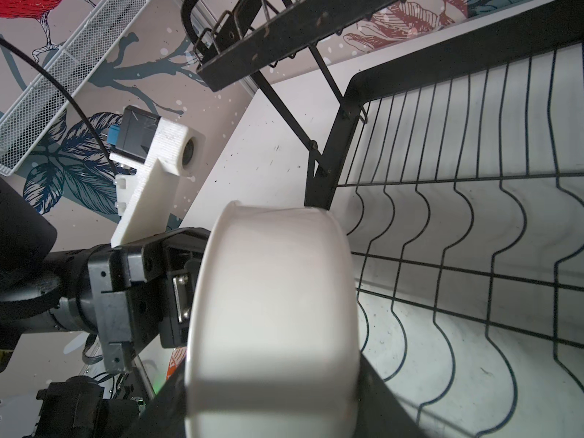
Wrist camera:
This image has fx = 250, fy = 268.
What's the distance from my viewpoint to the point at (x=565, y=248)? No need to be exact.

About 20 cm.

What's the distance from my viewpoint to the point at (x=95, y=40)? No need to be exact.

About 47 cm.

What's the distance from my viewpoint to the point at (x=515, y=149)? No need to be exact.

About 24 cm.

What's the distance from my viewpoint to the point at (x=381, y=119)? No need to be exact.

About 36 cm.

